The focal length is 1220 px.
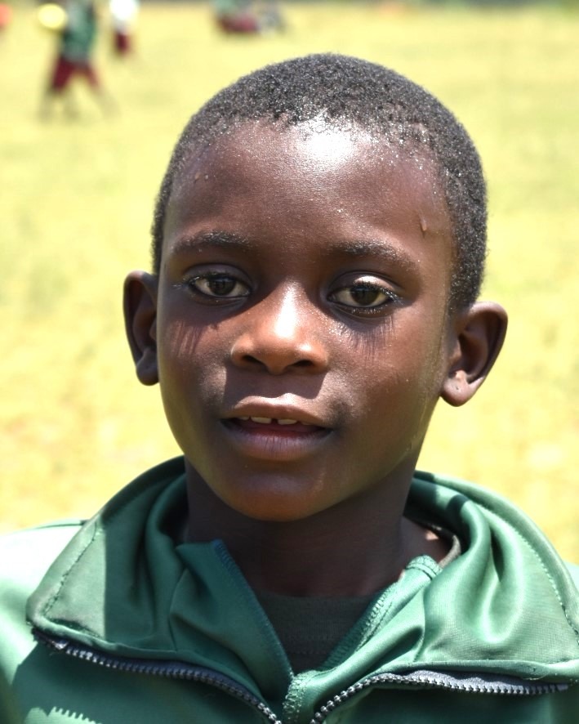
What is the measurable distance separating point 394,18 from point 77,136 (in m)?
20.4

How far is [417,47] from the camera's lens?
22.0m

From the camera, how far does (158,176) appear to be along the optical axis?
33.0 feet

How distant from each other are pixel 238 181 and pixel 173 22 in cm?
3170

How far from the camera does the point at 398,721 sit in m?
1.80

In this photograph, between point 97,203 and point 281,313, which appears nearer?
point 281,313

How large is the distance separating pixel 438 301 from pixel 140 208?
277 inches

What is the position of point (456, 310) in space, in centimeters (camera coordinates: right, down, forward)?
(27, -8, 200)

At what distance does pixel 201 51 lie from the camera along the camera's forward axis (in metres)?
23.3

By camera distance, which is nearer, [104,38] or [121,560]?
[121,560]

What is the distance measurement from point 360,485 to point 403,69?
16.6 m

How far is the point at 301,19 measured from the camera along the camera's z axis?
31.5 meters

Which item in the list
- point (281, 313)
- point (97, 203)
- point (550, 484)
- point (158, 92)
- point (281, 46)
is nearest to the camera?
point (281, 313)

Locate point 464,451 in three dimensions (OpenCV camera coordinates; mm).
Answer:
(622, 318, 4332)

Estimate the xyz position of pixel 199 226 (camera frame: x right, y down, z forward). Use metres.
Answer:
(-0.14, -0.21, 1.85)

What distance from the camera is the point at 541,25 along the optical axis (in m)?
27.1

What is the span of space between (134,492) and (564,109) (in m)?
12.3

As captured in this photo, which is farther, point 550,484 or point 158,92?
point 158,92

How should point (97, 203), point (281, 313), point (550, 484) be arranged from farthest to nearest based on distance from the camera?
1. point (97, 203)
2. point (550, 484)
3. point (281, 313)

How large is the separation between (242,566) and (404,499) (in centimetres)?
30

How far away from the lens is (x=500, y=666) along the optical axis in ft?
5.82

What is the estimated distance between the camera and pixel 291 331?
1721 mm

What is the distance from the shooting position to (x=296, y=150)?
1801mm
